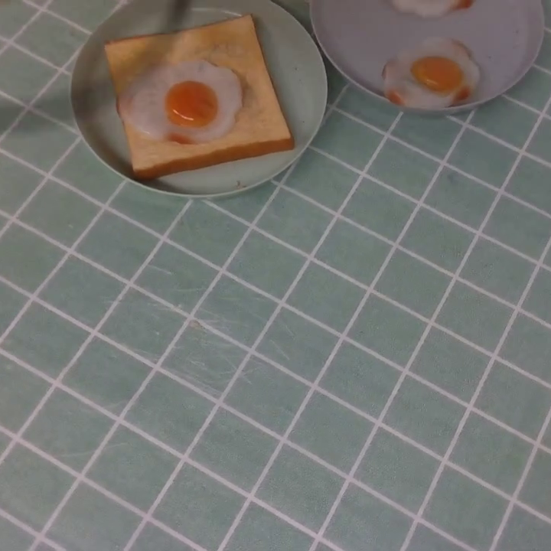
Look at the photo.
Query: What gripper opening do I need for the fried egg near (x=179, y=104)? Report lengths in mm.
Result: I'd put it at 90 mm.
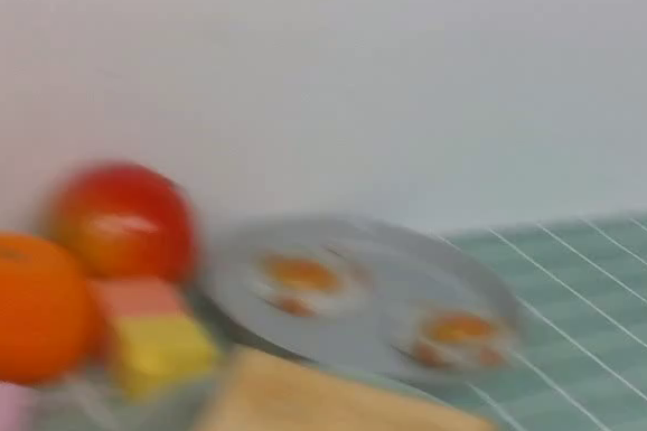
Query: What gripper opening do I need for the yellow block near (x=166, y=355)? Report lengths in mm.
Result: I'd put it at 42 mm.
